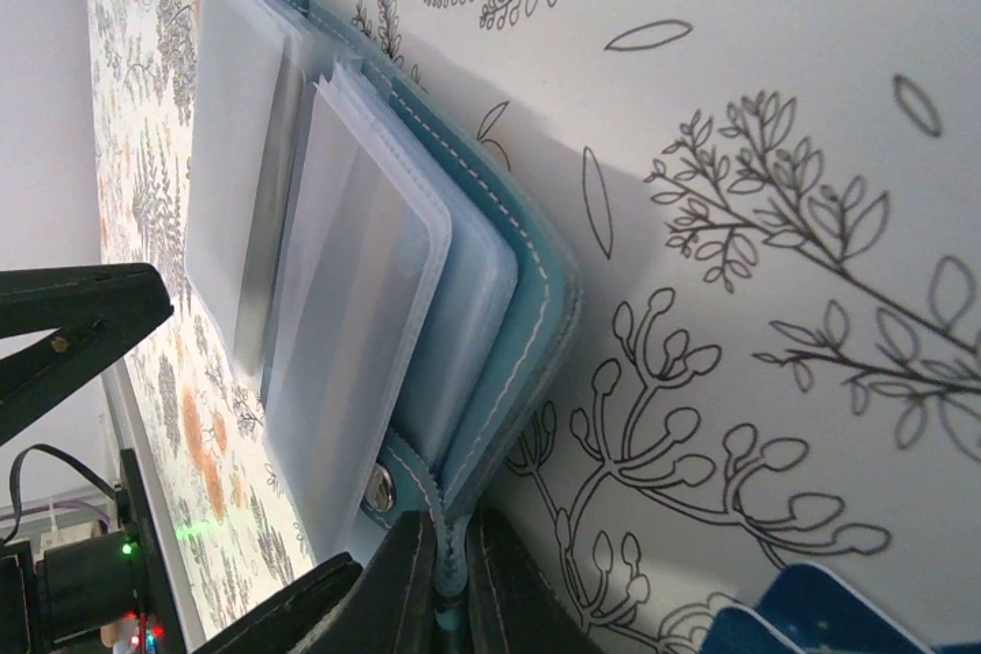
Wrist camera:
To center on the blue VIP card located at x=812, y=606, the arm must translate right.
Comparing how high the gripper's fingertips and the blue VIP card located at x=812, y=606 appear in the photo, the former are higher.
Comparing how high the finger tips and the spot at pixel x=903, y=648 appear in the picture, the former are higher.
